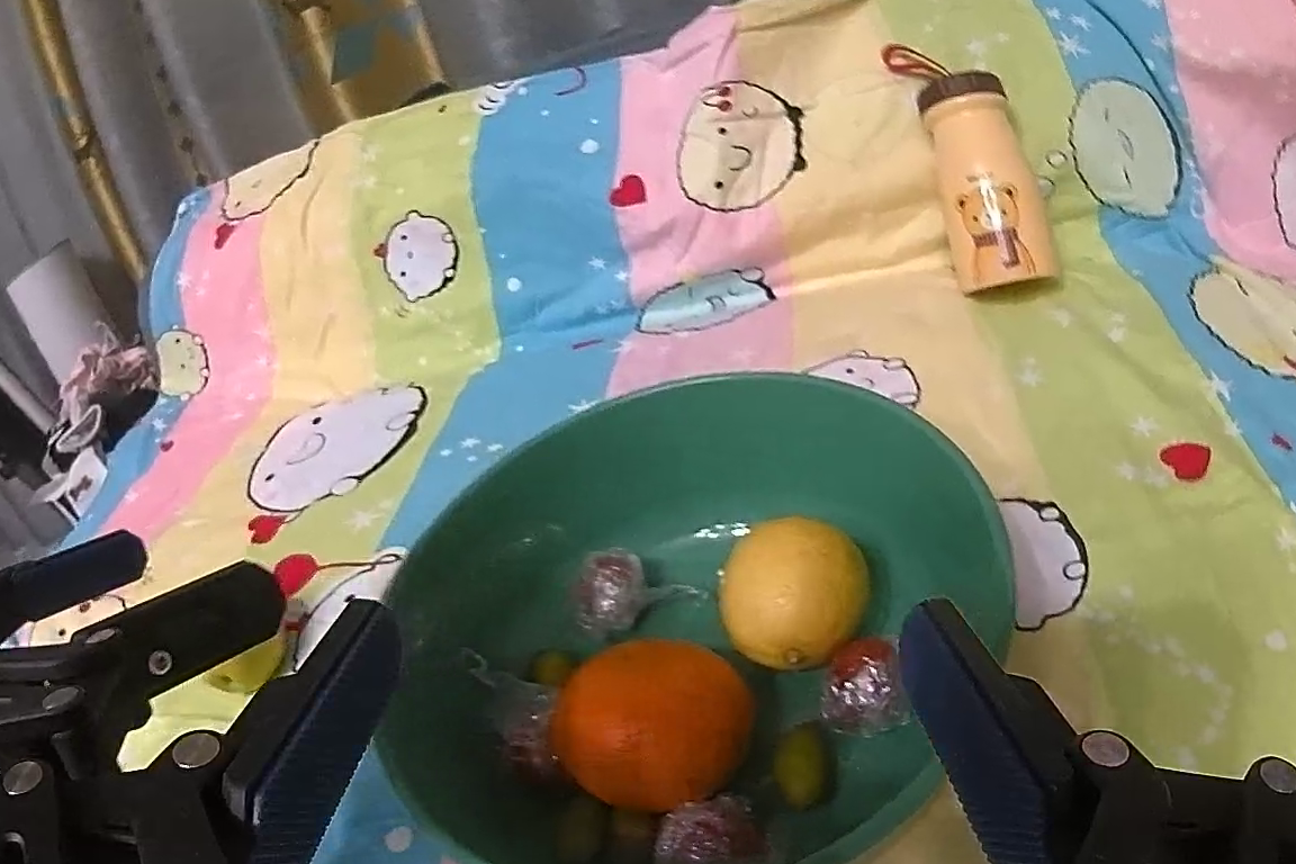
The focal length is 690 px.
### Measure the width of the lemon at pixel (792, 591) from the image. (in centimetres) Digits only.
5.3

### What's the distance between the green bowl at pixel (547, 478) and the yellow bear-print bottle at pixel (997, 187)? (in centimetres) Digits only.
31.4

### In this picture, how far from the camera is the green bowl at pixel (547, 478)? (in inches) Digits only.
11.3

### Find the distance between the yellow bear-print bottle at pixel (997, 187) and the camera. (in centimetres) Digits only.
36.9

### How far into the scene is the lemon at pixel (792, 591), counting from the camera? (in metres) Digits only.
0.225

